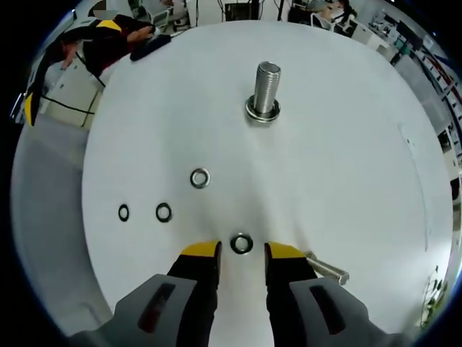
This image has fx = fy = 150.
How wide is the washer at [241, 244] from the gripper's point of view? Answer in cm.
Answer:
About 2.0 cm.
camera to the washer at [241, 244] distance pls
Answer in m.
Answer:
About 0.124 m.
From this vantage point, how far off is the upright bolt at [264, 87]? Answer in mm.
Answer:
About 108 mm.
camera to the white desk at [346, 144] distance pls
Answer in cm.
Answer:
About 14.9 cm.
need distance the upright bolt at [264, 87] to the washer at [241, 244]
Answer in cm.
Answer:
About 13.4 cm.
